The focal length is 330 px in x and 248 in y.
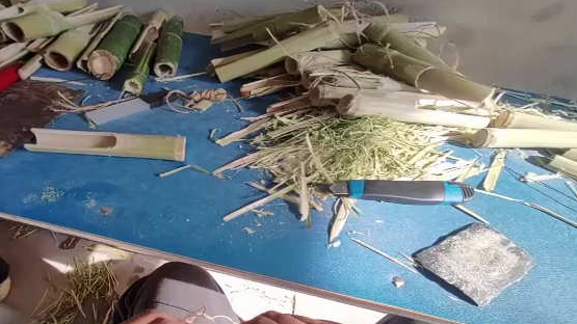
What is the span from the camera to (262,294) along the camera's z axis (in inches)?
42.27

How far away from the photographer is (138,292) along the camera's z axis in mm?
507

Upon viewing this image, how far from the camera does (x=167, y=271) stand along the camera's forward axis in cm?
52.9

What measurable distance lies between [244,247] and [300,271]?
58mm

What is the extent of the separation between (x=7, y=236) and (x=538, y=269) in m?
1.46

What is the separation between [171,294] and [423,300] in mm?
381

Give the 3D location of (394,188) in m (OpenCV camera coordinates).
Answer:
(0.113, 0.041, 0.383)

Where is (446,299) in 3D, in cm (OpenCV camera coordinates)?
(13.8, 16.2, 29.2)

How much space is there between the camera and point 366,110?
45.6cm

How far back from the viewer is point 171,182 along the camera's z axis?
13.45 inches

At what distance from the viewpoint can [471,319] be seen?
281 mm

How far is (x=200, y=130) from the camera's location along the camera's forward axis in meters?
0.43

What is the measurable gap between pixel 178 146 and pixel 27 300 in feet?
3.49

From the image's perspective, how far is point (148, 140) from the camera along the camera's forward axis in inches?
13.70

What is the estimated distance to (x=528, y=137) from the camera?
51.7 cm

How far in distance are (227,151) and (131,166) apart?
11.5 centimetres

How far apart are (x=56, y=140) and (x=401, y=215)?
1.290ft

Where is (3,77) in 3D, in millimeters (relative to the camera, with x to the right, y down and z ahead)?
(-382, -151, 416)
